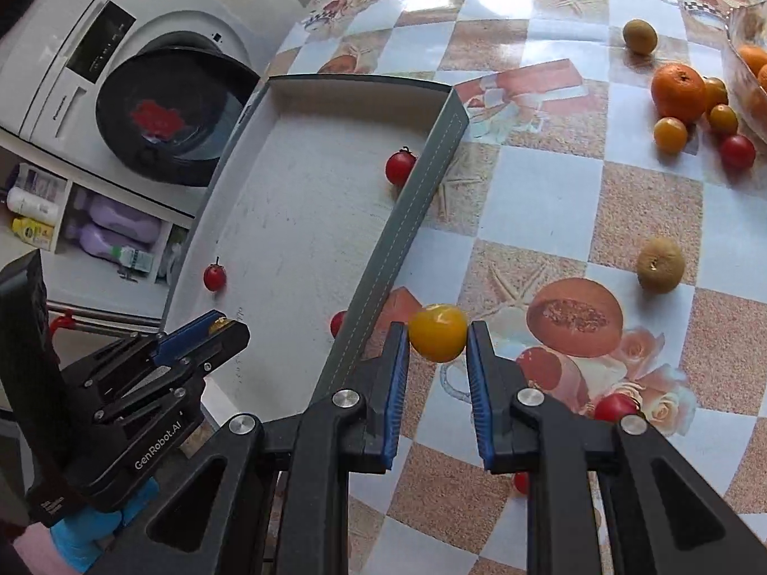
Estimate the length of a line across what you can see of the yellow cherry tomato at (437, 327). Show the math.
True size ≈ 2.1 cm
Endpoints: (437, 304), (437, 362)
Size in pixels = 362 - 304 = 58 px
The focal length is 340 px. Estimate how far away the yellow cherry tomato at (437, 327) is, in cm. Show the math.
Distance from the camera = focal length * true size / size in pixels = 340 * 2.1 / 58 = 12.3 cm
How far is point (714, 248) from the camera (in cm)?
14.7
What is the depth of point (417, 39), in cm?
26.9
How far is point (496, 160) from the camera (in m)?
0.210
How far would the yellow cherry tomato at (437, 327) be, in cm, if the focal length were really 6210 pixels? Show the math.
Distance from the camera = focal length * true size / size in pixels = 6210 * 2.1 / 58 = 224.8 cm
